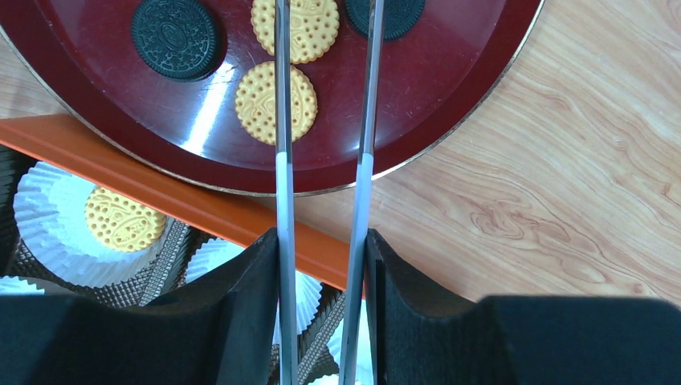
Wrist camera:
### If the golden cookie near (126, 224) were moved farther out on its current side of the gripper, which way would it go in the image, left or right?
left

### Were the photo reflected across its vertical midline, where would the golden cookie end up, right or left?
right

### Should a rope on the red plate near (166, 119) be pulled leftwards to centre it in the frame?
no

